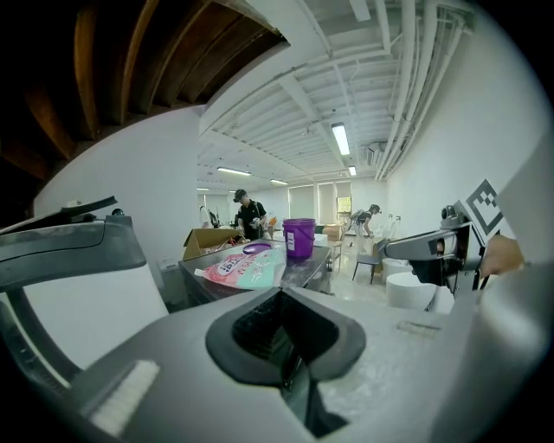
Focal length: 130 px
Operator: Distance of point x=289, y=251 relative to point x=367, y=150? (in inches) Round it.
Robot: 137
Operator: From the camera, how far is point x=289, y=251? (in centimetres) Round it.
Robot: 60
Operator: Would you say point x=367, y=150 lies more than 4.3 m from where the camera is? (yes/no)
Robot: No
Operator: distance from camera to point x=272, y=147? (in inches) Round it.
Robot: 115
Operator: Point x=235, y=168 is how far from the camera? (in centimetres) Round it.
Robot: 401
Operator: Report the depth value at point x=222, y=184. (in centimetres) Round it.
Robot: 455
